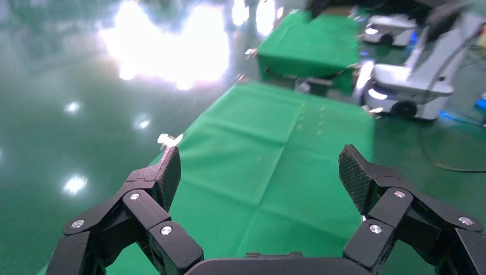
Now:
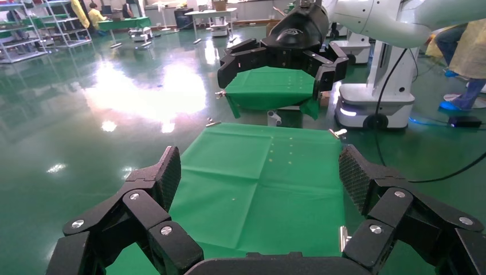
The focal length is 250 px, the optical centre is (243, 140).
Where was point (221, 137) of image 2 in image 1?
[250, 97]
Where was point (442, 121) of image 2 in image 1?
[475, 119]
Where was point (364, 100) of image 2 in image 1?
[398, 84]
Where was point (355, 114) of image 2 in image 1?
[384, 97]
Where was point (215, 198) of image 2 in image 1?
[240, 155]
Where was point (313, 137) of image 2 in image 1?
[345, 111]
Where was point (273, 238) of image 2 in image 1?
[296, 202]
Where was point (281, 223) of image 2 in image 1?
[305, 189]
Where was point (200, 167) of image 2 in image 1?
[226, 122]
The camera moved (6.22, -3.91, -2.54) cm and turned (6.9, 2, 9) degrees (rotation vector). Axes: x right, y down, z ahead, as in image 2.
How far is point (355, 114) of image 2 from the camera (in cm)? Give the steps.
In image 1: (384, 97)
Lens distortion: small
Corrected for the turn = (384, 97) rotated by (-6.9, -2, -9) degrees = (365, 108)
Shift in x = 365 - 355 = 10 px
Pixels from centre = 365 - 243 = 122 px
Depth = (focal length × move right - pixels from centre × move ahead) / shift = (250 × 6.22 - 122 × (-2.54)) / 10 = (1555 - (-309.88)) / 10 = 1864.88 / 10 = 186.5 cm
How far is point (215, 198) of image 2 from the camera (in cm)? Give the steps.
In image 1: (240, 155)
Lens distortion: small
Corrected for the turn = (240, 155) rotated by (-6.9, -2, -9) degrees = (236, 186)
Shift in x = 236 - 215 = 21 px
Pixels from centre = 236 - 243 = -7 px
Depth = (focal length × move right - pixels from centre × move ahead) / shift = (250 × 6.22 - (-7) × (-2.54)) / 21 = (1555 - 17.78) / 21 = 1537.22 / 21 = 73.2 cm
